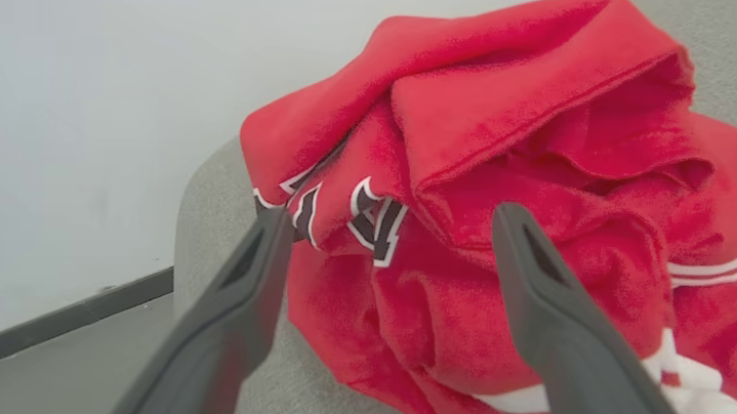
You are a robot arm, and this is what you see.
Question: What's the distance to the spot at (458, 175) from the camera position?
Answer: 14 cm.

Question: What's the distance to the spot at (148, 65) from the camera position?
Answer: 62 cm.

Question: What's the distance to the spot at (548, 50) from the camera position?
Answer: 17 cm.

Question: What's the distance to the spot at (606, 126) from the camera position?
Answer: 16 cm.

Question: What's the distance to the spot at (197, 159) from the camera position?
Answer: 71 cm.

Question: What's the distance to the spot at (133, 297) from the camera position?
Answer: 80 cm.

